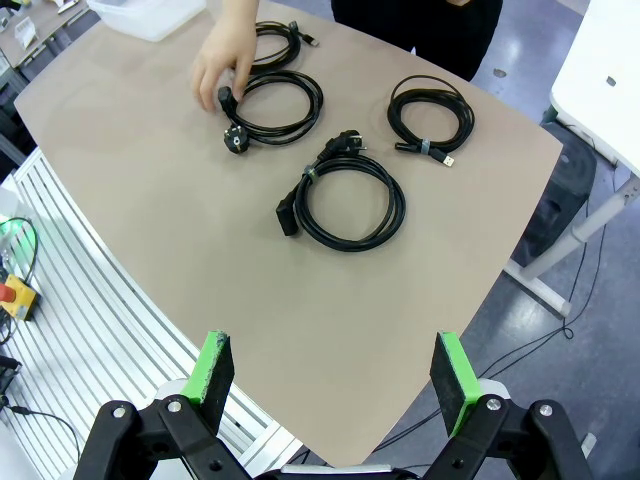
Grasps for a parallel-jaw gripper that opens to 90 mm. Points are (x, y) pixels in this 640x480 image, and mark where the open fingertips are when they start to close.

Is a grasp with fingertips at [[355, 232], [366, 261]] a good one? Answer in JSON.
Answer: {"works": true}

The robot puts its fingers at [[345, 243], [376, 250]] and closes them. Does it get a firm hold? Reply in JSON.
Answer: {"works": false, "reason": "too_narrow"}

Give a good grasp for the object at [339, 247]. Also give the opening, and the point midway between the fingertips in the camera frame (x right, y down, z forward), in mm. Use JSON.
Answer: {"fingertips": [[380, 201], [411, 201]], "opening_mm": 42, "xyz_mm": [100, -63, 477]}

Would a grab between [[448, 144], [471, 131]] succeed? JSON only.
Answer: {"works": false, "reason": "too_narrow"}

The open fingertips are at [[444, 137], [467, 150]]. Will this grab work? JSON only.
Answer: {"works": true}

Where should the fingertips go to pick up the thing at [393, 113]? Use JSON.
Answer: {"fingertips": [[449, 131], [472, 143]]}

